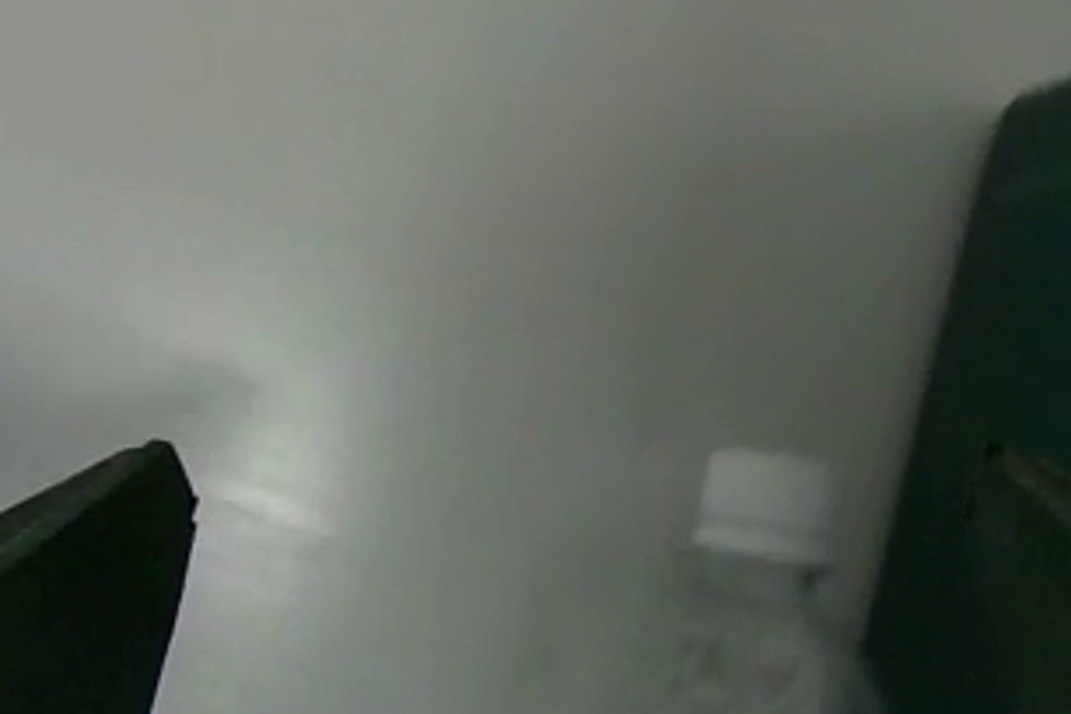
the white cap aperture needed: 2.8 centimeters
